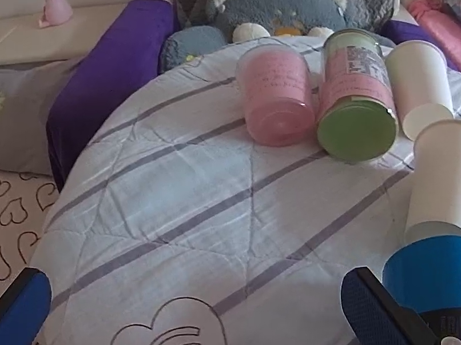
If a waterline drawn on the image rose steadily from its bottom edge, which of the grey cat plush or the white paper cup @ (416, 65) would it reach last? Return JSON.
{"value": "the grey cat plush"}
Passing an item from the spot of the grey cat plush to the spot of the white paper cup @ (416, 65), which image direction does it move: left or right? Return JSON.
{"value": "right"}
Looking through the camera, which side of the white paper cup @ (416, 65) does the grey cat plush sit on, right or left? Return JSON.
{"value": "left"}
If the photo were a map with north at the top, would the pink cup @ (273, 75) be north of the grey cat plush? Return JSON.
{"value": "no"}
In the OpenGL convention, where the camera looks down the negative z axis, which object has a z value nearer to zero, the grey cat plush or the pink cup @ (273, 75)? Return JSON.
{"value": "the pink cup"}
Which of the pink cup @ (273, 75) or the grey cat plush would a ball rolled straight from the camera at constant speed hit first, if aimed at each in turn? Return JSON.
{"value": "the pink cup"}
